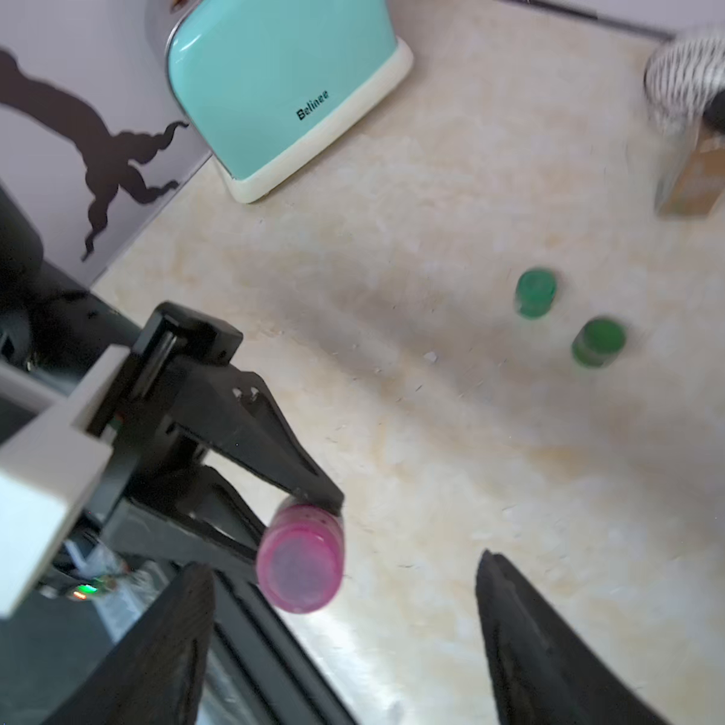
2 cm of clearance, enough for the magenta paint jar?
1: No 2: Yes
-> 1
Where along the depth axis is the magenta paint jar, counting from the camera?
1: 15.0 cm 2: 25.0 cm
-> 1
